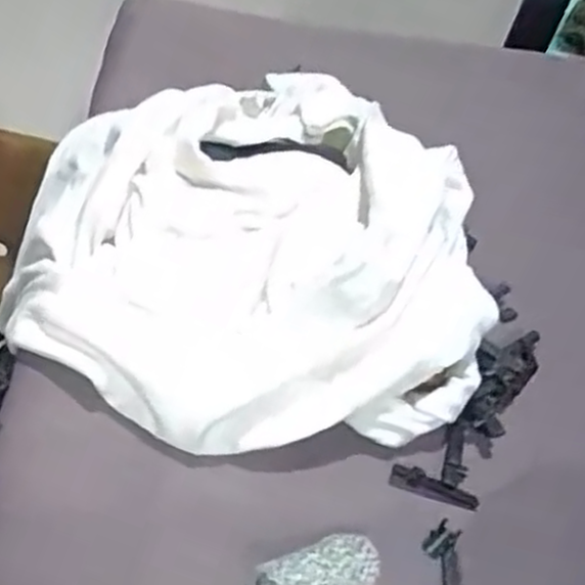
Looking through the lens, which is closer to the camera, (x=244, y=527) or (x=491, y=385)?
(x=244, y=527)

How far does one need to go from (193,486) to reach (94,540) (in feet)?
0.150

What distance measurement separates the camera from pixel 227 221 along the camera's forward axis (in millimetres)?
357

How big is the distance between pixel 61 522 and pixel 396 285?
15.9cm

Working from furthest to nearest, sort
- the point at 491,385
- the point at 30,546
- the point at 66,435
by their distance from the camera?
1. the point at 491,385
2. the point at 66,435
3. the point at 30,546

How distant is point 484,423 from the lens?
0.339 metres

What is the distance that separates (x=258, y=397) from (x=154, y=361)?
0.146 ft

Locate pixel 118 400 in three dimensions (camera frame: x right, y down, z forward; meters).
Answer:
(-0.072, 0.044, 0.315)

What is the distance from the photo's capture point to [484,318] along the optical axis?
33.3cm

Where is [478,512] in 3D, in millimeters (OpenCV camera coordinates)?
(73, 89, 316)

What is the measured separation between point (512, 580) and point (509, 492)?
1.55 inches

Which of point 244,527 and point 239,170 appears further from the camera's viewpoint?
point 239,170

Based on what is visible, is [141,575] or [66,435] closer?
[141,575]

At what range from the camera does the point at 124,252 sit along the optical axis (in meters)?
0.351

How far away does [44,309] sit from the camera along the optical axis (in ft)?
1.079

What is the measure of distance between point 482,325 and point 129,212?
160 mm

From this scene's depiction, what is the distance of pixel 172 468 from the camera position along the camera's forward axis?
12.18 inches

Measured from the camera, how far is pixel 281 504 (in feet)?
1.005

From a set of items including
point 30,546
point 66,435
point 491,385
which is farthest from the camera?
point 491,385

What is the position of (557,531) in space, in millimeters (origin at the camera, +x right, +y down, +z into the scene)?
(104, 95, 316)

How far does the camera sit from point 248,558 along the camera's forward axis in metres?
0.286

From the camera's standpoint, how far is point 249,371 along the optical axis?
12.11 inches

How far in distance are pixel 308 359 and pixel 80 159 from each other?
0.586 ft
